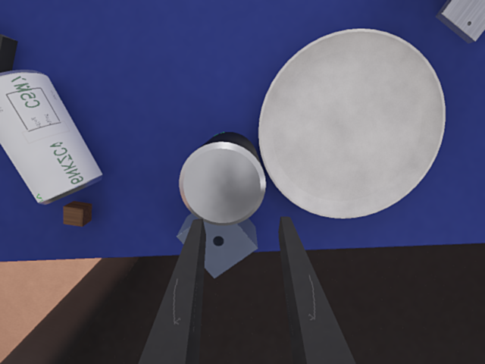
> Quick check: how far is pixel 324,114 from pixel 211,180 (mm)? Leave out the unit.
171
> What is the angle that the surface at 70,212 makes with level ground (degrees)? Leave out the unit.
1
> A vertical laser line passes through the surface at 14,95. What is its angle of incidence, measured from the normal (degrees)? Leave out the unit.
32
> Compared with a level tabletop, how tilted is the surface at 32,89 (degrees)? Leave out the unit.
60
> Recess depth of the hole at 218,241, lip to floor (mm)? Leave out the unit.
18
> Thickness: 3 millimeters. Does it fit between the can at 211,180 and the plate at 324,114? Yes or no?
yes
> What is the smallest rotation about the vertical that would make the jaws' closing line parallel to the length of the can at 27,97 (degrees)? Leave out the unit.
69
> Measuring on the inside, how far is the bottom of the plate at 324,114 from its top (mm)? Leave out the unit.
14
